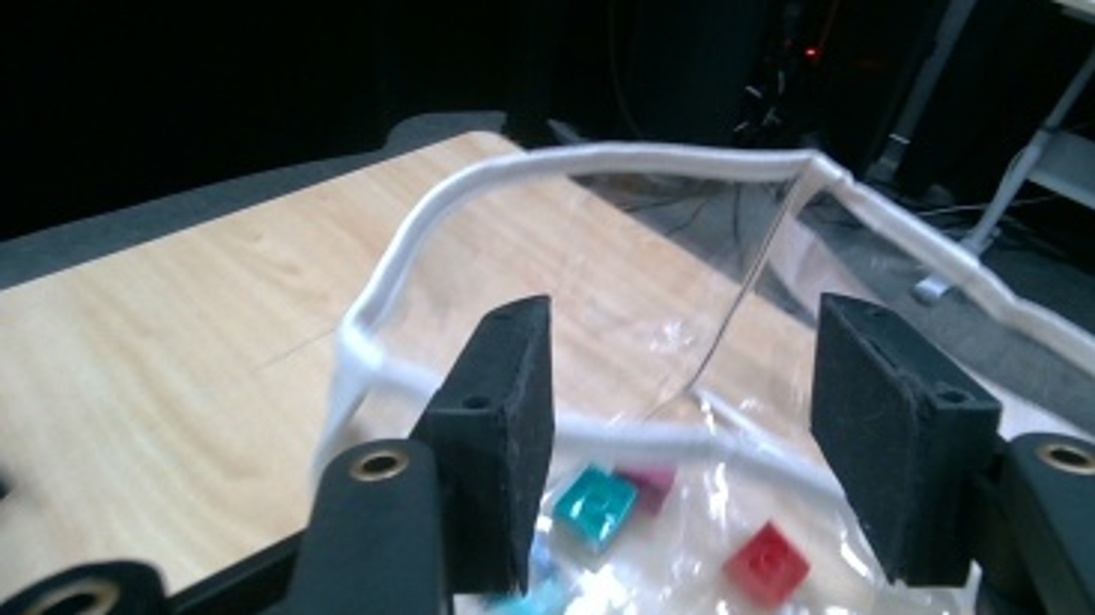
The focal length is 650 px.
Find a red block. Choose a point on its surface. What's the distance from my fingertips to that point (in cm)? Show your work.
Where the fingertips would meet: at (682, 336), depth ≈ 11.2 cm
Red block: at (765, 568), depth ≈ 31.9 cm
Forward = object depth − fingertip depth = 31.9 − 11.2 = 20.7 cm
Right of the fingertips ≈ 5.7 cm
Down from the fingertips ≈ 12.6 cm
Distance = √(forward² + right² + down²) = √(20.7² + 5.7² + 12.6²) = 24.9 cm
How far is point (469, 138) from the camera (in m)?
0.62
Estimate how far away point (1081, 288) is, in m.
1.79
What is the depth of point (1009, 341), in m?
0.25
